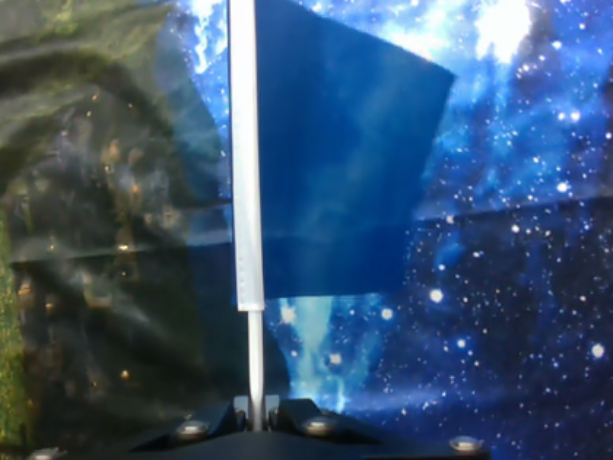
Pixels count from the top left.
camera distance: the point at (44, 158) less than the point at (567, 364)?
A) Yes
B) No
B
What is the direct line distance between the point at (44, 158) and the point at (504, 57)?
A) 0.566m
B) 0.377m
B
How far is the point at (567, 364) to the point at (194, 298)?
A) 0.144m
B) 0.280m
B
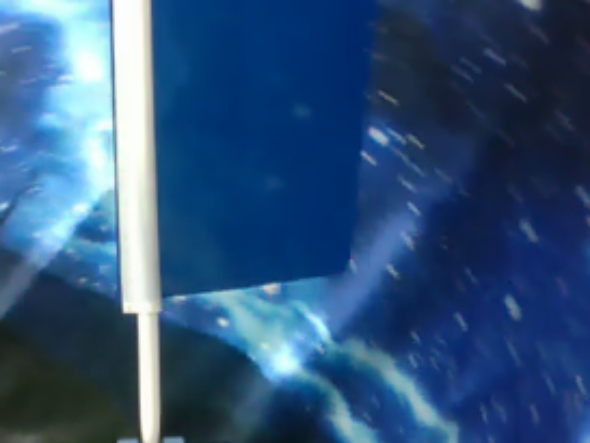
What is the direct line distance between the point at (480, 225) and the point at (567, 236)?
A) 0.013m
B) 0.022m
C) 0.039m
C
How far is the point at (556, 353) to the point at (48, 33)?
A) 0.172m
B) 0.507m
C) 0.296m
C
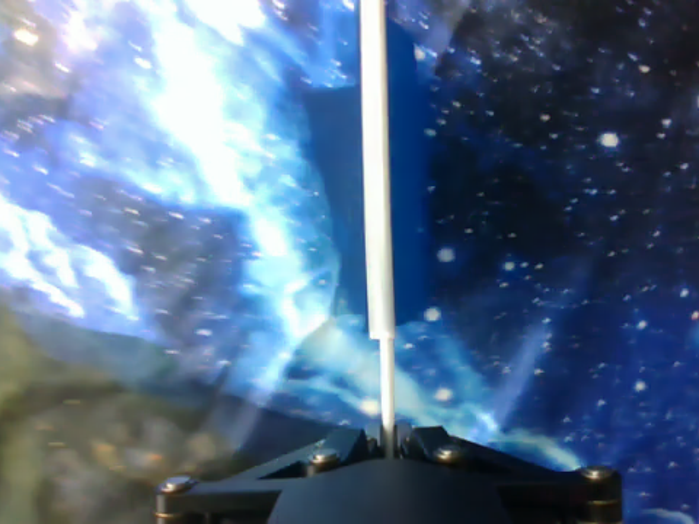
What is the direct line distance between the point at (194, 293) and the point at (436, 300)?
A) 0.648m
B) 0.158m
C) 0.078m
D) 0.320m
B
How far is the point at (182, 300) to the point at (453, 210)?
A) 0.092m
B) 0.382m
C) 0.188m
C
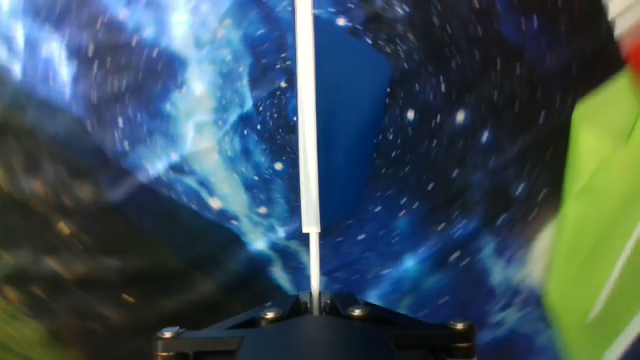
What is the direct line distance between the point at (446, 285) and the point at (134, 190)?
A) 0.711m
B) 1.356m
C) 0.373m
D) 2.587m
C
How far is the point at (43, 46) to the point at (220, 105)?
A) 0.154m
B) 0.329m
A
